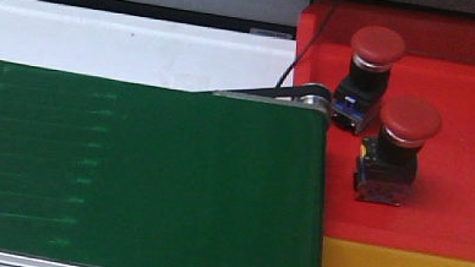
1. In the real world, how wide is the red button located at (377, 44) in mm? Roughly is fine.
36
2. depth of the red button located at (377, 44)
Answer in mm. Roughly is fine.
432
